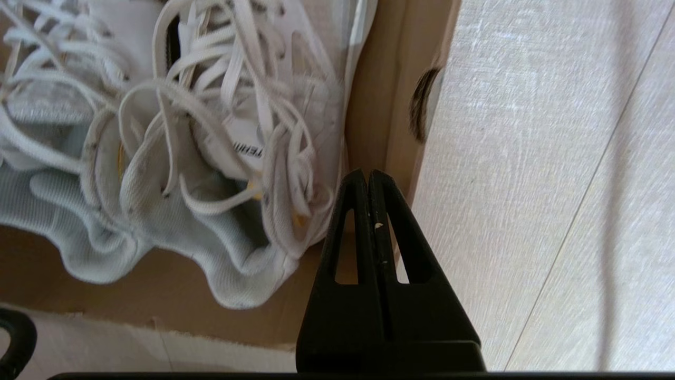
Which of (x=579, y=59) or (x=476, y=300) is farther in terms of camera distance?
(x=476, y=300)

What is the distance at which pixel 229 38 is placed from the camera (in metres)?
0.159

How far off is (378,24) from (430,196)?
0.136 metres

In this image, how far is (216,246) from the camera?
19.3 centimetres

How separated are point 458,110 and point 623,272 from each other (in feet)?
0.701

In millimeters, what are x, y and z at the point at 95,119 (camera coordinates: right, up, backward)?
(-104, 31, -145)

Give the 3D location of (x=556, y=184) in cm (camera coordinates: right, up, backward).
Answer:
(17.0, 0.5, -26.2)

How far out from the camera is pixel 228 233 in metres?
0.199

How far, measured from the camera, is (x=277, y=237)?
150 mm

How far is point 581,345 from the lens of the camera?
13.42 inches

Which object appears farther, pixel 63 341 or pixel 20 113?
pixel 63 341

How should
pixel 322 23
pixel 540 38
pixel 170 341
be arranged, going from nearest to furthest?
1. pixel 322 23
2. pixel 540 38
3. pixel 170 341

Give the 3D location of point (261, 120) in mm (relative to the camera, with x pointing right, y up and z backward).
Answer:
(-34, 32, -154)

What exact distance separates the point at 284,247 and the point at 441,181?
0.161 m

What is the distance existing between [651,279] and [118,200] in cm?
40.5

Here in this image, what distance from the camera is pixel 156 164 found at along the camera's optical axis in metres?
0.154

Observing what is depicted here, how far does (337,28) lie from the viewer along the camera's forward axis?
0.593 feet

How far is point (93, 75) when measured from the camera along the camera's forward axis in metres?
0.156

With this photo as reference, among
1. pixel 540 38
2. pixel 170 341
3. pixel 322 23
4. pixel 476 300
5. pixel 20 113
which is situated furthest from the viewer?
pixel 170 341

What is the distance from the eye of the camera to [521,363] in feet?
1.188

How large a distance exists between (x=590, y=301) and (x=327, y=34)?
33.3 centimetres

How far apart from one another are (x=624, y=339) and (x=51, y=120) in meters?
0.477
